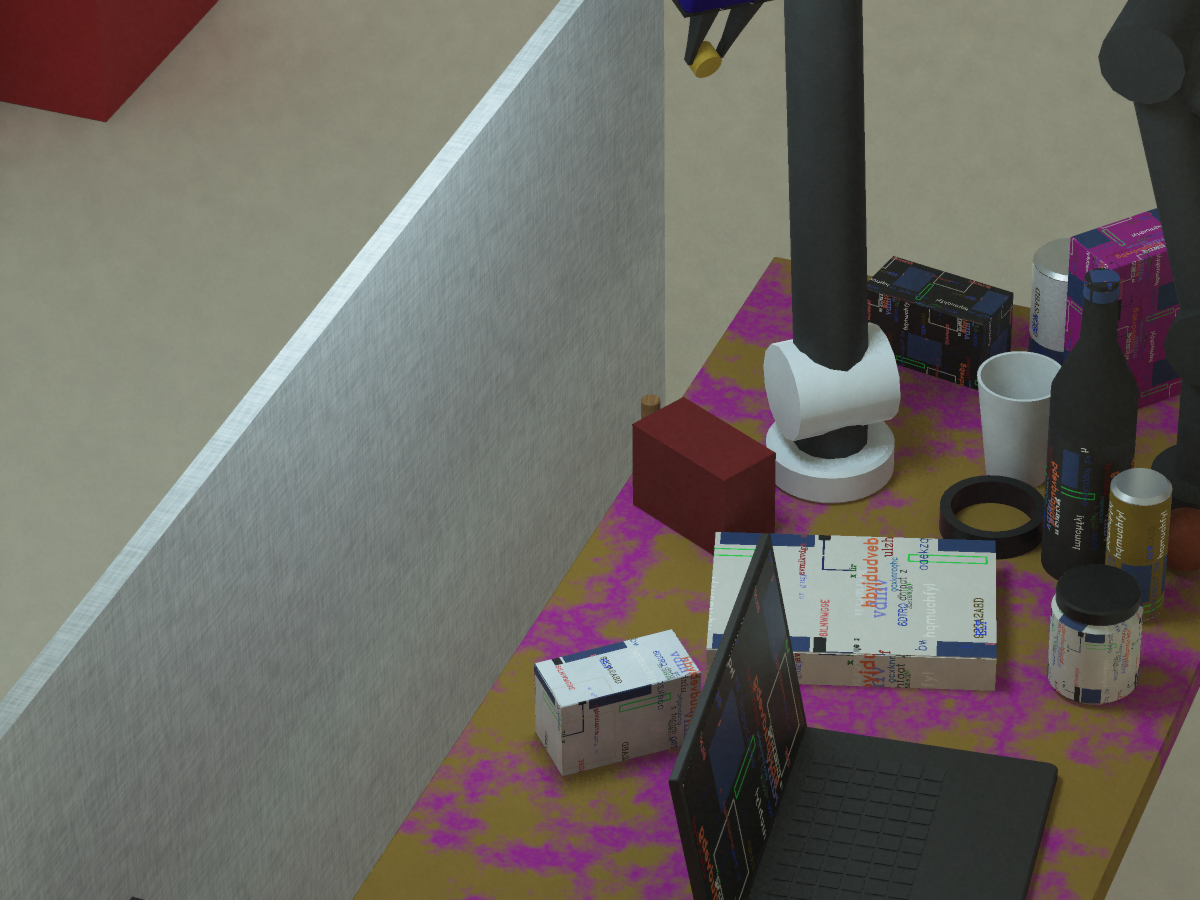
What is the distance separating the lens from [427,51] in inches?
236.67

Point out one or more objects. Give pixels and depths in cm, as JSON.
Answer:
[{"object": "book", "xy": [873, 607], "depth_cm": 382.3}, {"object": "ball", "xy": [1184, 539], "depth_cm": 388.2}]

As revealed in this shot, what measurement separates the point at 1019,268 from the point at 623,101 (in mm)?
1459

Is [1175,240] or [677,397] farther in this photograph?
[677,397]

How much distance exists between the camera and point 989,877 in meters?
3.57

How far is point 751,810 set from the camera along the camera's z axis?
11.677ft

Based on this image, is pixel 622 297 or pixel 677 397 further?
pixel 677 397

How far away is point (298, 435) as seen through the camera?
358.1cm

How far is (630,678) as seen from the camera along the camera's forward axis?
3.68 m

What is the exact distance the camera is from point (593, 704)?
144.23 inches

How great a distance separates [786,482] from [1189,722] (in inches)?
38.10

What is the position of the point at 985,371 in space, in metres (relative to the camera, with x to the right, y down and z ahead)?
(0.349, -0.071, 4.002)

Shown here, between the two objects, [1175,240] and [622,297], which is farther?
[622,297]

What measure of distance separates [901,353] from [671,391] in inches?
46.43

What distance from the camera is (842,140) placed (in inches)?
151.18

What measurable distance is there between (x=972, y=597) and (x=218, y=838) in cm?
70.2

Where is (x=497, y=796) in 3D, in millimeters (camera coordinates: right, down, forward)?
(-85, 288, 3675)

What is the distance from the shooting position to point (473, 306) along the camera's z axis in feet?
12.83
